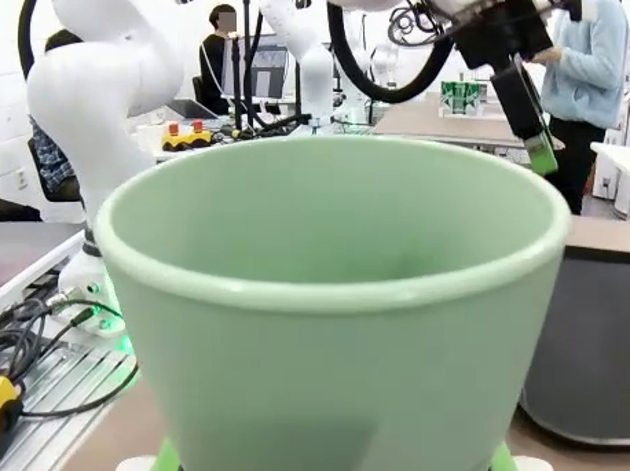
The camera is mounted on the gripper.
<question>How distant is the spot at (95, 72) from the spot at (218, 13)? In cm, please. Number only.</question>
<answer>356.9</answer>
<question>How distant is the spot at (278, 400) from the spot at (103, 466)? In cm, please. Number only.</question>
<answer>27.6</answer>
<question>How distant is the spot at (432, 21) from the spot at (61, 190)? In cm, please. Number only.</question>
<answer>221.2</answer>
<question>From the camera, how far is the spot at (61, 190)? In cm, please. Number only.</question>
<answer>221.6</answer>
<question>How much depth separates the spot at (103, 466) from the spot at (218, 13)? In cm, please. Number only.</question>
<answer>340.5</answer>
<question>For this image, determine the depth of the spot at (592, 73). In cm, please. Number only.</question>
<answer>154.2</answer>
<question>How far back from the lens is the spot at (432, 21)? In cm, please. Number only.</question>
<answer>47.4</answer>
